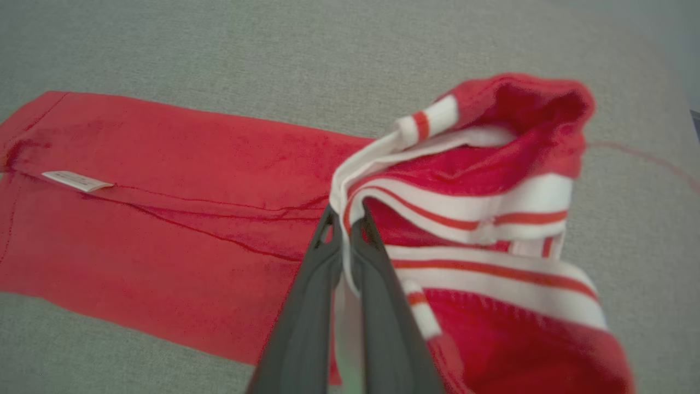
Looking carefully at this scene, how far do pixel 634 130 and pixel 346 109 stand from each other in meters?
0.263

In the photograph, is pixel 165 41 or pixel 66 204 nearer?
pixel 66 204

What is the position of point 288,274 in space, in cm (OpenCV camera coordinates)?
(-4.0, 5.4, 17.8)

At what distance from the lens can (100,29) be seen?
0.234 m

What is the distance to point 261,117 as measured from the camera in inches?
8.19

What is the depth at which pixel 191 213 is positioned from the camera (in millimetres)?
185

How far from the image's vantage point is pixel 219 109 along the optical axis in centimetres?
20.9

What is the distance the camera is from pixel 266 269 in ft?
0.585

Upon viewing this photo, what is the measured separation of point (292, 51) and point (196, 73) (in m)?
0.083

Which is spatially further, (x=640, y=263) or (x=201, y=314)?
(x=640, y=263)

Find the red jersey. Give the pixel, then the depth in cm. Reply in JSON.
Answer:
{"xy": [164, 230], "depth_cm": 18.2}

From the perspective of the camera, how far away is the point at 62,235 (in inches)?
7.09

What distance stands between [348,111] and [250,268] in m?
0.138

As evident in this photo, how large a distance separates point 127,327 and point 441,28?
0.350 m

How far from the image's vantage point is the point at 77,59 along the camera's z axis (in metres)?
0.222

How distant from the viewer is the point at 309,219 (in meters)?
0.186

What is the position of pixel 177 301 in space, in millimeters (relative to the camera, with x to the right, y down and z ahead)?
(-113, 72, 173)
